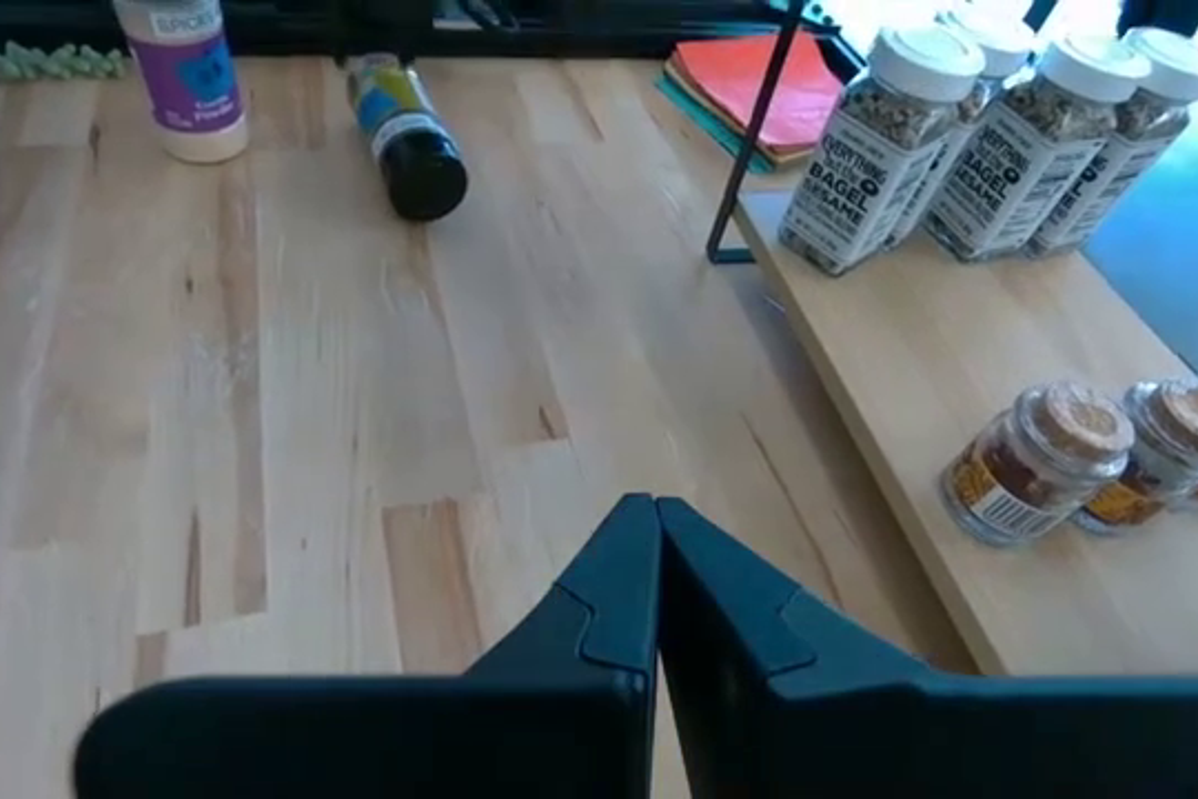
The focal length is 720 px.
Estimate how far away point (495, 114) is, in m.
0.485
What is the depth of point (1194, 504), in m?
0.294
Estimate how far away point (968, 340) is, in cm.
34.7
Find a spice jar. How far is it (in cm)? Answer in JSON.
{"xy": [1046, 456], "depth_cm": 24.3}
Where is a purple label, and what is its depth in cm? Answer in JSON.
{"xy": [187, 69], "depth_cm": 36.4}
